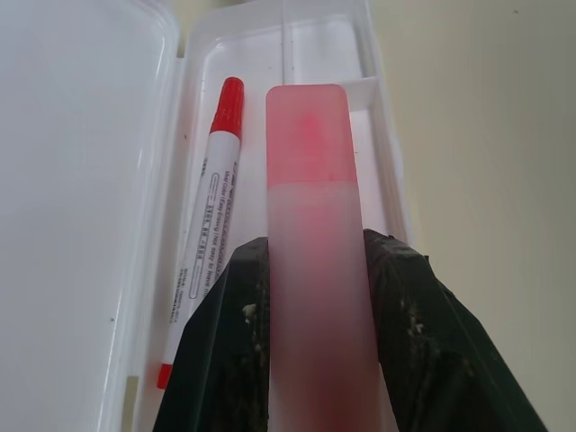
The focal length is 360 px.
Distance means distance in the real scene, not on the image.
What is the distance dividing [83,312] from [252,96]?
0.368ft

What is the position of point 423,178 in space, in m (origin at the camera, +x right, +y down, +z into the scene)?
(0.051, -0.015, 0.132)

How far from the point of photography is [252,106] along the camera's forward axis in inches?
6.35

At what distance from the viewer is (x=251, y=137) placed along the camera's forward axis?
0.506 ft

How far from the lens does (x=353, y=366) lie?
0.080 metres

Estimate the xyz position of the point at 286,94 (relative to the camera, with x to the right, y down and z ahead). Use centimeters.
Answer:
(0.0, -4.1, 11.8)

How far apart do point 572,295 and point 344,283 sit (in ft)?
0.261

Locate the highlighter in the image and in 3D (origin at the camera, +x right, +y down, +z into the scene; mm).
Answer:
(310, 226), at (6, 2, 95)

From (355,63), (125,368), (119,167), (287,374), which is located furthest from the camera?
(355,63)

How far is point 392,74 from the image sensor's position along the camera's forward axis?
155 millimetres

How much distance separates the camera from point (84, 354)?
10.9 cm

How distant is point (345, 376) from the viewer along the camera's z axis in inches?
3.11

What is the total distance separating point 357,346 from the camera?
0.267 ft

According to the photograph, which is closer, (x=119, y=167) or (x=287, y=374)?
(x=287, y=374)

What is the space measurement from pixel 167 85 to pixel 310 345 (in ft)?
0.444

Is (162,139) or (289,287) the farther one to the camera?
(162,139)

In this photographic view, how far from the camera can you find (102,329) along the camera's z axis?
4.51 inches

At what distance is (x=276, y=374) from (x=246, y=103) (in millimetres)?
122

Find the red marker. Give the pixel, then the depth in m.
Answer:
(211, 226), 0.131 m
